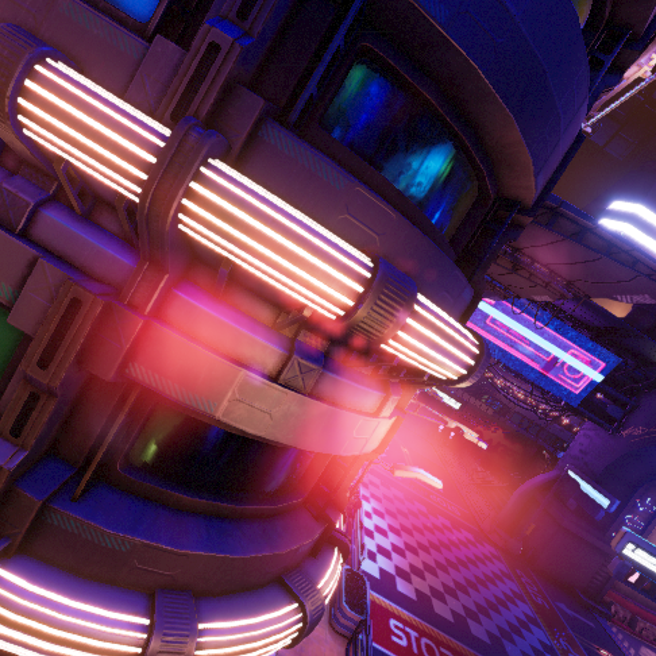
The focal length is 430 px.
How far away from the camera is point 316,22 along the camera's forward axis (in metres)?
4.66

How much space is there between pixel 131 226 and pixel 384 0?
11.2 ft

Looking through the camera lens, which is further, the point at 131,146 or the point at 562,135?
the point at 562,135

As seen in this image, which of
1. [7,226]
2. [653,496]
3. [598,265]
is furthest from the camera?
[653,496]

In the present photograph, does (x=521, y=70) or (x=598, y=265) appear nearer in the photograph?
(x=521, y=70)

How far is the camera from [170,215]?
3887mm

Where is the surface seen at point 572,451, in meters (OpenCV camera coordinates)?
(18.86, 9.52, 32.35)

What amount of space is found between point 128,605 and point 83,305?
3430 millimetres

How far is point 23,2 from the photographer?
4398mm

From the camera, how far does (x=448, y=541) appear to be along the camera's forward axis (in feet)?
82.2

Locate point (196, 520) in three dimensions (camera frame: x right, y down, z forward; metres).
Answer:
(-1.71, 2.51, 5.60)

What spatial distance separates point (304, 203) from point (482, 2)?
2.73 metres

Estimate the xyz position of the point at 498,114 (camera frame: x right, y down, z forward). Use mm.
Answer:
(2009, -2500, 5090)

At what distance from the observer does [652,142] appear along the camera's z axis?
2682 inches

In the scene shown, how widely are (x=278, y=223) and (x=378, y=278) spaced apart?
1.07 m

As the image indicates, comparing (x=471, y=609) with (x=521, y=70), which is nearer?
(x=521, y=70)

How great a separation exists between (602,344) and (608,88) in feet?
82.6

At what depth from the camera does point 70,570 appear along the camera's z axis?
4864 mm

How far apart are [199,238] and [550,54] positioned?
4.47 metres

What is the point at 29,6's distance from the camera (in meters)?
4.40

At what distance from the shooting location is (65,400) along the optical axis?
4718mm

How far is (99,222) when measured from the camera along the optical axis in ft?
16.3

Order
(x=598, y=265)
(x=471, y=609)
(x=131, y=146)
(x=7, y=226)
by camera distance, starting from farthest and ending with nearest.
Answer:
(x=471, y=609) > (x=598, y=265) > (x=7, y=226) > (x=131, y=146)
